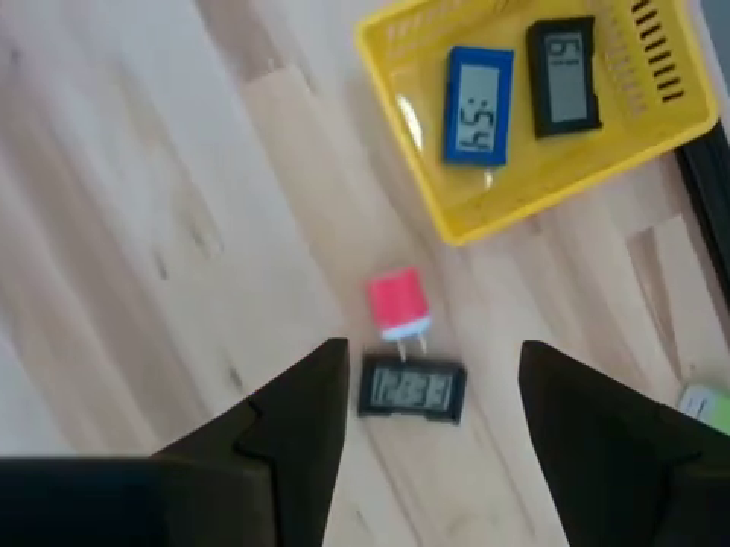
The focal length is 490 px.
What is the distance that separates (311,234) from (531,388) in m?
0.21

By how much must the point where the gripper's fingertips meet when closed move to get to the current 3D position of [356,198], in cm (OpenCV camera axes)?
(-2.1, -6.3, 17.9)

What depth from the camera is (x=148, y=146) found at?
0.913 ft

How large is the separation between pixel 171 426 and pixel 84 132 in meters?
0.17

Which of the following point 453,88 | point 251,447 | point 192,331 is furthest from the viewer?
point 192,331

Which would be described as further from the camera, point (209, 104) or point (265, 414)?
point (209, 104)

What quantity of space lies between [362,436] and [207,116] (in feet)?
0.68

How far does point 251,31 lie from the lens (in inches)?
10.78

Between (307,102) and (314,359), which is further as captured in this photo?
(307,102)

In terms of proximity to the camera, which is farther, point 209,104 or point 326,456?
point 209,104

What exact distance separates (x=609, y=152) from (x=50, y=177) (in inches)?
11.95

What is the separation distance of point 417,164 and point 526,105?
9.7 centimetres

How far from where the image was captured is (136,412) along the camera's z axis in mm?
295

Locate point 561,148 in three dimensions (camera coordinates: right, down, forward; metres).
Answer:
(0.116, -0.074, 0.284)

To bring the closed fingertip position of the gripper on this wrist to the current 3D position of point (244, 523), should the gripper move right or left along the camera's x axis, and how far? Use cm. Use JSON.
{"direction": "left", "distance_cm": 2.9}

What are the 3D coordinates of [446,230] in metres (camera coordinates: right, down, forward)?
(0.039, -0.020, 0.232)

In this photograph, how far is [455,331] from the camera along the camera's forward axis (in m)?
0.30

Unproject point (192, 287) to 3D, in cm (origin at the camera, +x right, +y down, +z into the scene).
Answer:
(-9.8, 0.8, 28.8)

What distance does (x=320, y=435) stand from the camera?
0.08m

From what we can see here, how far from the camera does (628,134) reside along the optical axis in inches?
10.82

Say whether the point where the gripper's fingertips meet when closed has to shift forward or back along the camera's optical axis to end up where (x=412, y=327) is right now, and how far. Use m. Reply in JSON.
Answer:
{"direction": "forward", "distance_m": 0.159}

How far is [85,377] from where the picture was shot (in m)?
0.29

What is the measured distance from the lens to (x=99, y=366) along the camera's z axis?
0.955 ft

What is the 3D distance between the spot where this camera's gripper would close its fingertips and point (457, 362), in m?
0.20

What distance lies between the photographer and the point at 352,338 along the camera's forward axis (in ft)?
0.97

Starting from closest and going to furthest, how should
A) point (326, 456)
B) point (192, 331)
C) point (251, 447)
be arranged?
point (251, 447) → point (326, 456) → point (192, 331)

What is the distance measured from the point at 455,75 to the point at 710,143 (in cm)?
15.8
